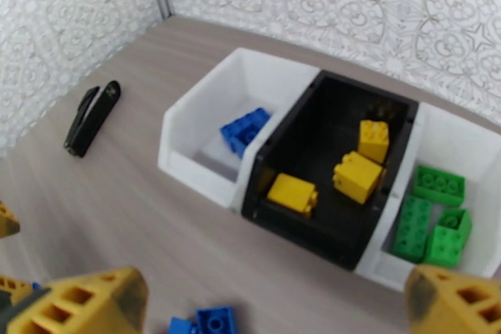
[request] I want a half-size crop that excludes the green brick @ (x=435, y=185). Which half do I discard, left or right?
[reply] right
[request] If the gripper slid straight sideways into the green brick @ (x=435, y=185), which side of the green brick @ (x=435, y=185), as the camera sees it, would not take the hit, left or right?
[reply] right
